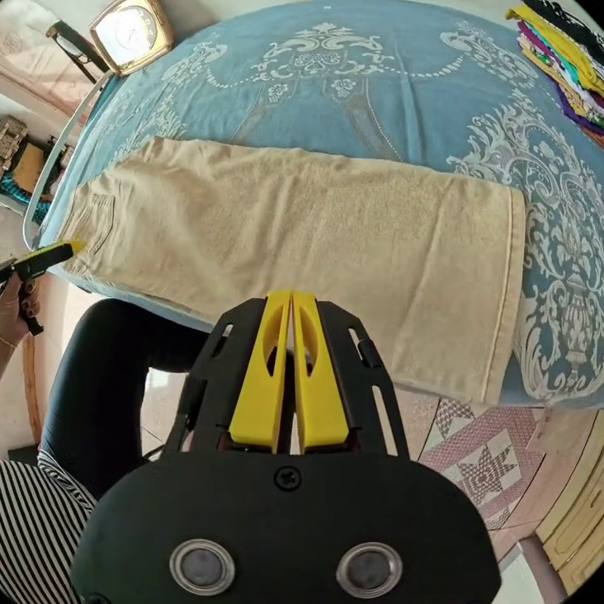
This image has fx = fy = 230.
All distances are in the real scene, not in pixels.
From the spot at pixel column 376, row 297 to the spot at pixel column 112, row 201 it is 47.6 cm.
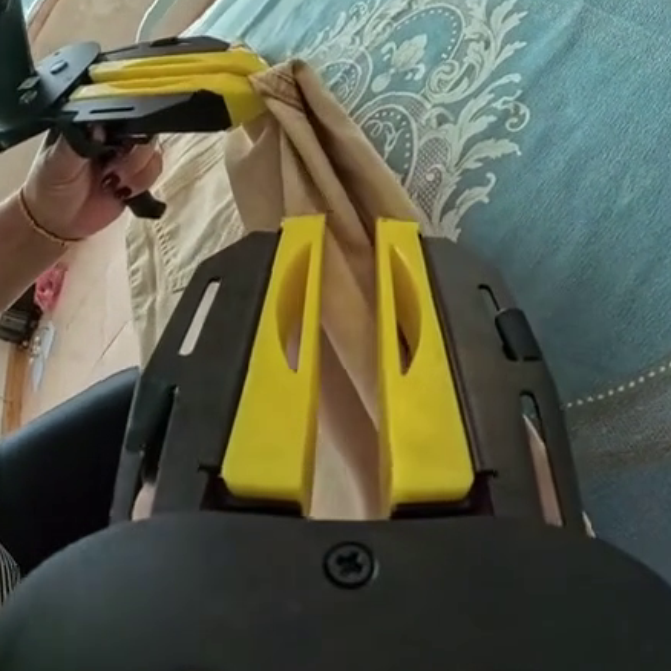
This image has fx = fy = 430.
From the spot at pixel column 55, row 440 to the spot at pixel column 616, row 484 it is 42.4 cm.
